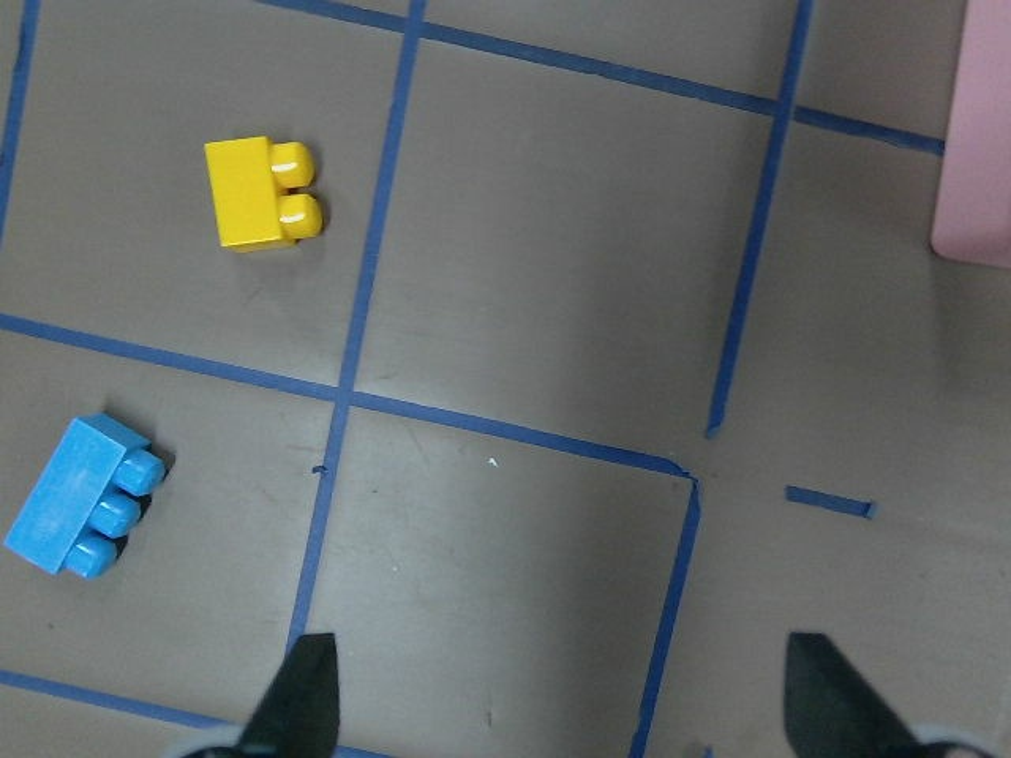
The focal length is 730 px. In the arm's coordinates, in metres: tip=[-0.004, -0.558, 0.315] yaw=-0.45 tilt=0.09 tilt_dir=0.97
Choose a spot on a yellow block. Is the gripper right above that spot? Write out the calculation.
Yellow block: at (255, 172)
Where the gripper would land: (526, 457)
Offset right in the picture ≈ -0.160 m
Offset up in the picture ≈ 0.180 m
Picture right, in the arm's axes = (cos(yaw), sin(yaw)) = (cos(-0.45), sin(-0.45)) = (0.900, -0.435)
Picture up, in the arm's axes = (-sin(yaw), cos(yaw)) = (0.435, 0.900)
Move = offset right × picture right + offset up × picture up = -0.160 × (0.900, -0.435) + 0.180 × (0.435, 0.900) = (-0.066, 0.232) m
Goal = tip + move = (-0.004, -0.558) + (-0.066, 0.232) = (-0.070, -0.326) m
Distance to move = √((-0.066)² + 0.232²) = 0.241 m
Lined up (within 0.02 m)? 0.241 ≥ 0.02, so no
